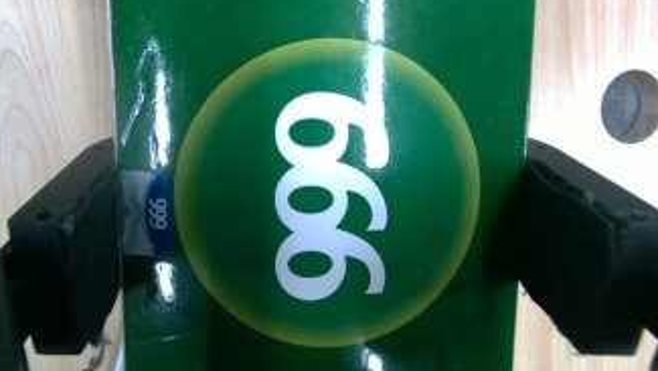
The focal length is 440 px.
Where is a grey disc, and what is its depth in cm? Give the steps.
Location: (632, 106)
Endpoints: (607, 131), (657, 81)
Size in pixels = sqrt((657 - 607)**2 + (131 - 81)**2) = 71 px
True size ~ 4.9 cm
Depth = focal length * true size / size in pixels = 440 * 4.9 / 71 = 30.4 cm
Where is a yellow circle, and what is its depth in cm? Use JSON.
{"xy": [326, 165], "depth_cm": 7.8}
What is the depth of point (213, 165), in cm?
7.7
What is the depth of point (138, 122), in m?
0.078
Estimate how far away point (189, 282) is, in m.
0.081
